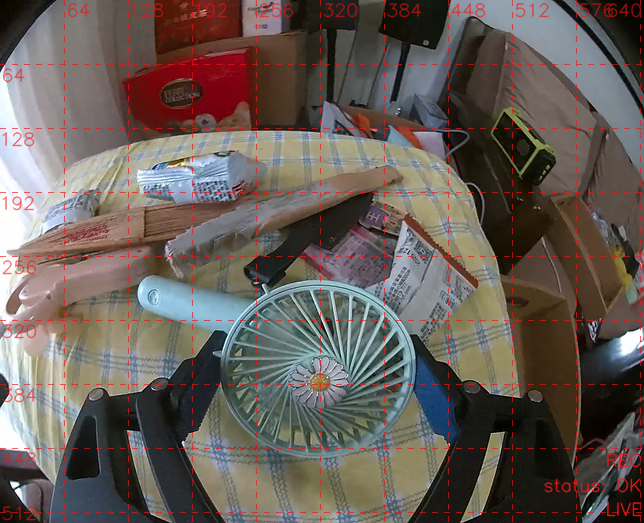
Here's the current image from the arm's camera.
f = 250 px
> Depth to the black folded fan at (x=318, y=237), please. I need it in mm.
Around 154 millimetres.
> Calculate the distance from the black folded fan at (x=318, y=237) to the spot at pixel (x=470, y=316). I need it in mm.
Around 121 millimetres.
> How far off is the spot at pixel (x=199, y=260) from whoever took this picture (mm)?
Around 130 millimetres.
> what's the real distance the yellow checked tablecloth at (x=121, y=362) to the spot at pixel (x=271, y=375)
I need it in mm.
Around 111 millimetres.
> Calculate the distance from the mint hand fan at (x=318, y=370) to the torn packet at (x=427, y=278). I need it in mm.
Around 79 millimetres.
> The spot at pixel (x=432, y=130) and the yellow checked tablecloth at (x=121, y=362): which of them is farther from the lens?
The spot at pixel (x=432, y=130).
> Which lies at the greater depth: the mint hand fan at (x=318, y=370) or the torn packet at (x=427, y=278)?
The torn packet.
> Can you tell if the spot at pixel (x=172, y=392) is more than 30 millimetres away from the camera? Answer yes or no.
Yes.
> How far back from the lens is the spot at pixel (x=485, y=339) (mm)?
Around 141 millimetres.
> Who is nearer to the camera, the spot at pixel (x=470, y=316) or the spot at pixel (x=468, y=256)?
The spot at pixel (x=470, y=316).
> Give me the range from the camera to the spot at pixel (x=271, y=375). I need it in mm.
Around 96 millimetres.
